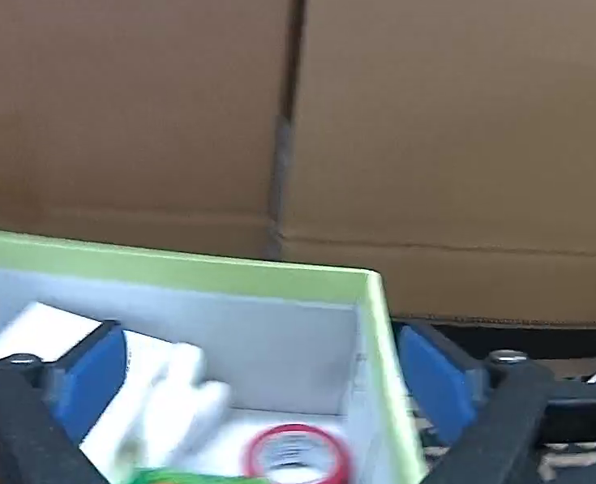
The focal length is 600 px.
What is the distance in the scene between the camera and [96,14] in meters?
0.271

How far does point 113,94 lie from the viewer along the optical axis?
290 millimetres

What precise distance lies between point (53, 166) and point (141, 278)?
0.278 feet

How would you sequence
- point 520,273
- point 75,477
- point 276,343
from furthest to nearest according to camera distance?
point 520,273
point 276,343
point 75,477

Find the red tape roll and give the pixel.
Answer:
[299,459]

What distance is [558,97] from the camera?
1.050 ft

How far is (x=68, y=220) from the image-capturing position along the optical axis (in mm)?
313

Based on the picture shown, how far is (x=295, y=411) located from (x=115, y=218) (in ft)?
0.460

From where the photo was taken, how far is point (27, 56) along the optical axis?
0.273 meters

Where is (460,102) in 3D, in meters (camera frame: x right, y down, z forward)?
(0.089, -0.074, 0.314)

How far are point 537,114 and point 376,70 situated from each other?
0.101 metres

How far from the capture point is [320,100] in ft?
0.997

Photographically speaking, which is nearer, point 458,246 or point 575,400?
point 575,400

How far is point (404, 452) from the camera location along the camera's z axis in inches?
7.29

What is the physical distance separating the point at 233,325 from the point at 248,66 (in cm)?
12.8

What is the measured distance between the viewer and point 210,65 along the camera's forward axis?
0.292m

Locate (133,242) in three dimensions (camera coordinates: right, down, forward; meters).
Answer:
(-0.090, 0.001, 0.325)

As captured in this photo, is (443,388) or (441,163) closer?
(443,388)
